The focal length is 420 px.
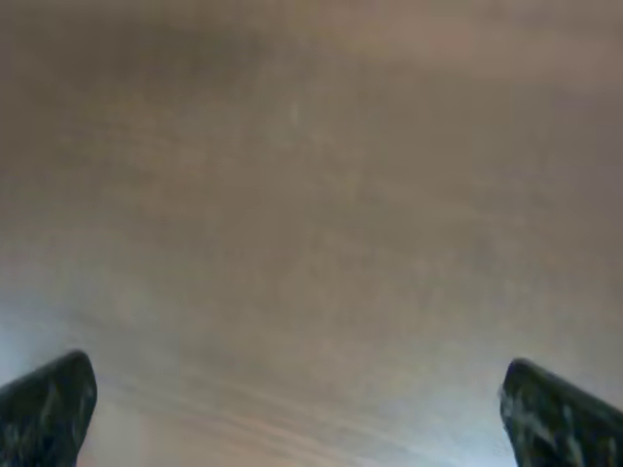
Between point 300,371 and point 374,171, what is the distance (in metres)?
0.14

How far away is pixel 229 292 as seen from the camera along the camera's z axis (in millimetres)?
292

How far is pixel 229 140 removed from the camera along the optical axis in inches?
11.68

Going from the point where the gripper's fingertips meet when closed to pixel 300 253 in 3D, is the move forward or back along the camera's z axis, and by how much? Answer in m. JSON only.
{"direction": "forward", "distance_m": 0.192}

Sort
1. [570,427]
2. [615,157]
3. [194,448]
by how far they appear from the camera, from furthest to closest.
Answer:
[194,448] → [615,157] → [570,427]

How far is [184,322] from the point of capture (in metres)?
0.29

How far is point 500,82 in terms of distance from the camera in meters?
0.28

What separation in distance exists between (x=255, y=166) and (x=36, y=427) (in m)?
0.23

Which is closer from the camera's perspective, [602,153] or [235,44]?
[602,153]

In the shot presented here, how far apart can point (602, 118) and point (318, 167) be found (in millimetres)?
184

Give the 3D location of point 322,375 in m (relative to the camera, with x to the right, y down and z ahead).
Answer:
(0.007, 0.095, 0.282)

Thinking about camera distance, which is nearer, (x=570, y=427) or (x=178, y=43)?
(x=570, y=427)

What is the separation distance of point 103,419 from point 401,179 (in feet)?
0.89

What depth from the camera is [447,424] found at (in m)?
0.27

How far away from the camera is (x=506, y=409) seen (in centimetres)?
9.6

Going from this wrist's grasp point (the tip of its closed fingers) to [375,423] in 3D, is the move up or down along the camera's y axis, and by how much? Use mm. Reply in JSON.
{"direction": "down", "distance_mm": 90}

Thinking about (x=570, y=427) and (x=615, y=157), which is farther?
(x=615, y=157)

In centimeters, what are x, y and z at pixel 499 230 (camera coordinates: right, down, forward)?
(12.1, -0.2, 27.4)

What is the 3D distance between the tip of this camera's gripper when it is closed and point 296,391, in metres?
0.20

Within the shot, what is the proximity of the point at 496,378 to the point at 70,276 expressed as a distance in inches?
11.94

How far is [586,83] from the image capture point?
0.893 ft

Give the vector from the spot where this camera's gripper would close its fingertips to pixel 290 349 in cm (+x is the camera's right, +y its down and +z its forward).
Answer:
(-1.2, 4.4, 19.0)

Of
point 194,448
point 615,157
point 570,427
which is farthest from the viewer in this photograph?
point 194,448

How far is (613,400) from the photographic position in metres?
0.26

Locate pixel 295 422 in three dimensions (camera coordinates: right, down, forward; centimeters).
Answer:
(-1.1, 12.7, 28.2)

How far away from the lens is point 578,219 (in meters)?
0.27

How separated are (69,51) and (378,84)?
235 millimetres
